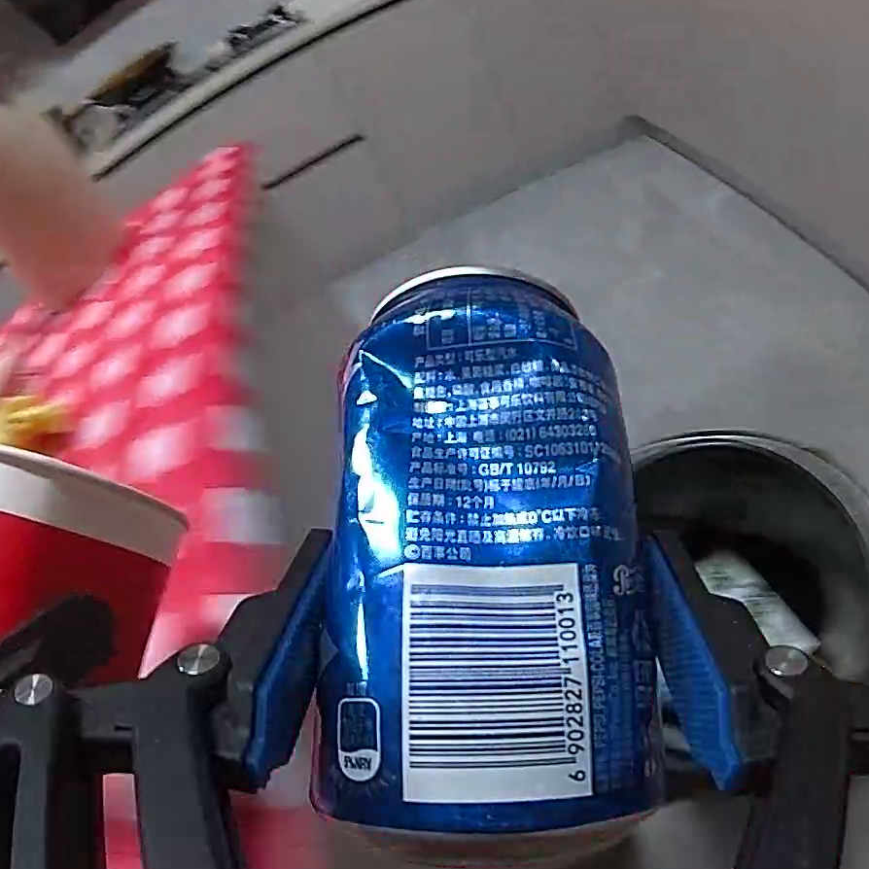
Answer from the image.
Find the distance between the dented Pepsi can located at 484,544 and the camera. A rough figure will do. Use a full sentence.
Along the camera's viewing axis, the dented Pepsi can located at 484,544 is 9 centimetres out.
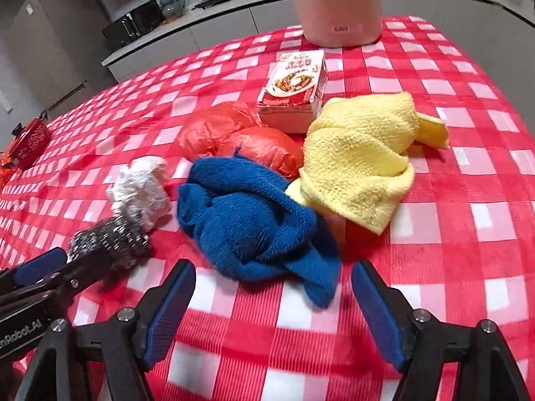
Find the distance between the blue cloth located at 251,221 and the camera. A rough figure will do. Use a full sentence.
Along the camera's viewing axis, the blue cloth located at 251,221 is 13 centimetres out.
